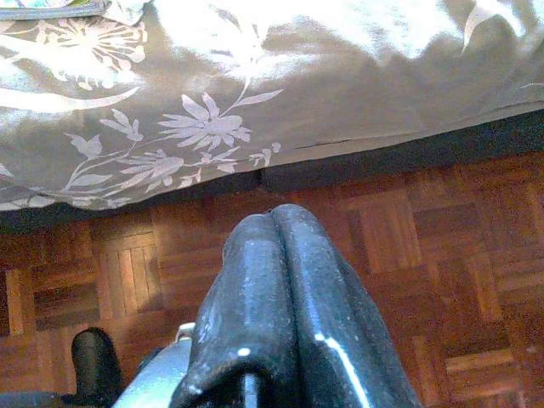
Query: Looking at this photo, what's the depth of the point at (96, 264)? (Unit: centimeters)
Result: 63.6
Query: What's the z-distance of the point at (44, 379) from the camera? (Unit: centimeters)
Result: 61.8
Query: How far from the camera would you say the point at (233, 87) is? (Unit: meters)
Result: 0.247
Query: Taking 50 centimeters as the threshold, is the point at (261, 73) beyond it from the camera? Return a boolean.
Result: false
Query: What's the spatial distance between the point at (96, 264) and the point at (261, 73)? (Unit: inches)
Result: 21.5
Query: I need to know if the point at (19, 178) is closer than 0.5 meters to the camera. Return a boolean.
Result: true
